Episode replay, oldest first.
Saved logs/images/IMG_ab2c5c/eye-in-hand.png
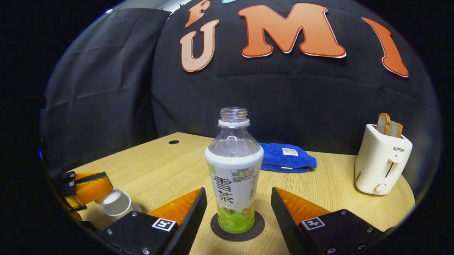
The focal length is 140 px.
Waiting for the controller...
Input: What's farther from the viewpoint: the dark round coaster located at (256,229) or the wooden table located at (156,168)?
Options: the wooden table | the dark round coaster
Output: the wooden table
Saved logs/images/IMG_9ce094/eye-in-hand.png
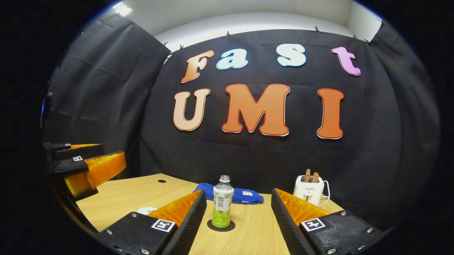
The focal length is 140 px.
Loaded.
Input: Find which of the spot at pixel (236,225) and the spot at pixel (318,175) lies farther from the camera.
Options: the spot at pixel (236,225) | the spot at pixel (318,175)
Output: the spot at pixel (318,175)
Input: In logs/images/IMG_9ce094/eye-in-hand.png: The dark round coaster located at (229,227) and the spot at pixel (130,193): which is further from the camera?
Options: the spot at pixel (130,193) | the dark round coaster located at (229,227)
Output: the spot at pixel (130,193)
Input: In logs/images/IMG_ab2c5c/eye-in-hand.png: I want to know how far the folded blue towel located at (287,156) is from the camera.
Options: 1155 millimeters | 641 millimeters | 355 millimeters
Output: 355 millimeters
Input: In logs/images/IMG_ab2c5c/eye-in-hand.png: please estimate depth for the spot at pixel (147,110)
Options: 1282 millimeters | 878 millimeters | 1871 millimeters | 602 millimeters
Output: 878 millimeters
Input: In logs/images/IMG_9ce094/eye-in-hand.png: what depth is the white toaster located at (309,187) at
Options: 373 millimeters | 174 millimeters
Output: 373 millimeters
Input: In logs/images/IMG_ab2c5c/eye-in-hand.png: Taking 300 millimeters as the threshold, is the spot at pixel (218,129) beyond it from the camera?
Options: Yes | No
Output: Yes
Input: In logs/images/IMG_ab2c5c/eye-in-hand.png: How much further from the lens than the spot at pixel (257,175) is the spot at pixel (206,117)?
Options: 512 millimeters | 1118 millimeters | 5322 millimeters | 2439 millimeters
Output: 512 millimeters
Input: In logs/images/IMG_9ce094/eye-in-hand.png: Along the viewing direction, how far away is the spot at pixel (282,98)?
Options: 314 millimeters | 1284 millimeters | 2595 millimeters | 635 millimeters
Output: 635 millimeters
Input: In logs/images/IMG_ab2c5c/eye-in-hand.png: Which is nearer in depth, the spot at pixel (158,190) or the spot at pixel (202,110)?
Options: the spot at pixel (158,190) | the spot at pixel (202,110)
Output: the spot at pixel (158,190)
